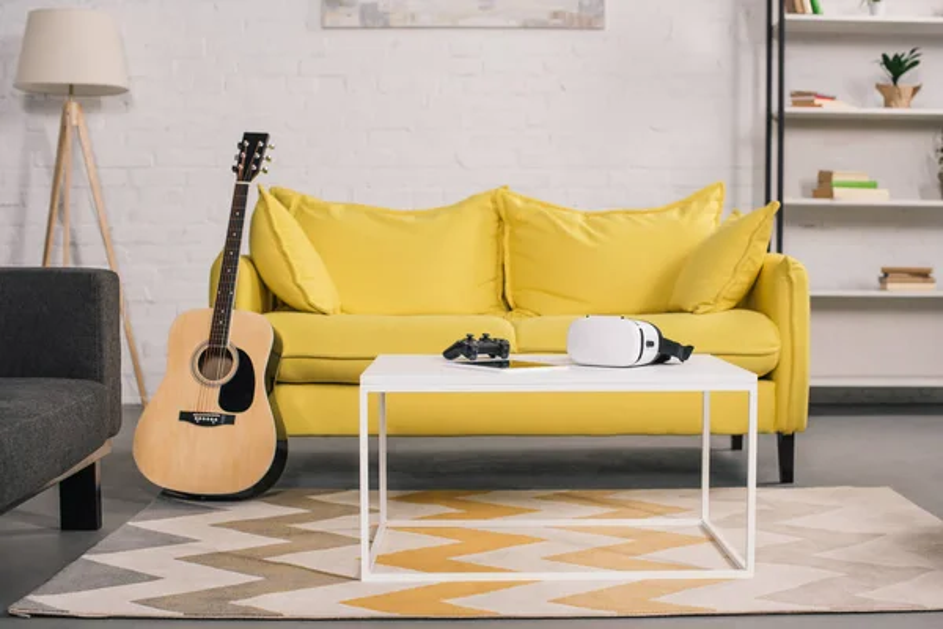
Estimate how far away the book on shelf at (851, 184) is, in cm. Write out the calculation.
Opposite edges: (830, 184), (878, 184)
Physical size ≈ 20.1 cm
Apparent size = 878 - 830 = 48 px
Focal length ≈ 1150 px
Distance from the camera = focal length * physical size / apparent size = 1150 * 20.1 / 48 = 481.6 cm
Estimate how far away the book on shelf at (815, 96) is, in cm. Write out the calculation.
Opposite edges: (790, 97), (835, 96)
Physical size ≈ 19.0 cm
Apparent size = sqrt((835 - 790)^2 + (97 - 96)^2) = 45 px
Distance from the camera = focal length * physical size / apparent size = 1150 * 19.0 / 45 = 485.6 cm
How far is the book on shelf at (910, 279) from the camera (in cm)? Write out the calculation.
Opposite edges: (879, 278), (934, 279)
Physical size ≈ 23.6 cm
Apparent size = sqrt((934 - 879)^2 + (279 - 278)^2) = 55 px
Distance from the camera = focal length * physical size / apparent size = 1150 * 23.6 / 55 = 493.5 cm
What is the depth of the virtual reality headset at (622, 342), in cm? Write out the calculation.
Opposite edges: (566, 346), (692, 346)
Physical size ≈ 26.2 cm
Apparent size = 692 - 566 = 126 px
Distance from the camera = focal length * physical size / apparent size = 1150 * 26.2 / 126 = 239.1 cm
